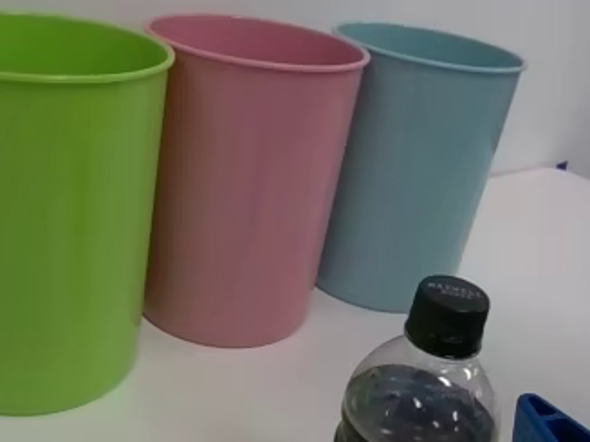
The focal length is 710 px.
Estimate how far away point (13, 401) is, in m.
0.438
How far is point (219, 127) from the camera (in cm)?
46.3
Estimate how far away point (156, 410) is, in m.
0.467
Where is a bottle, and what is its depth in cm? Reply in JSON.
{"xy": [414, 437], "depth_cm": 28.9}
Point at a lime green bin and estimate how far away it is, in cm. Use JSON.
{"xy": [29, 179], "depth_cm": 37.5}
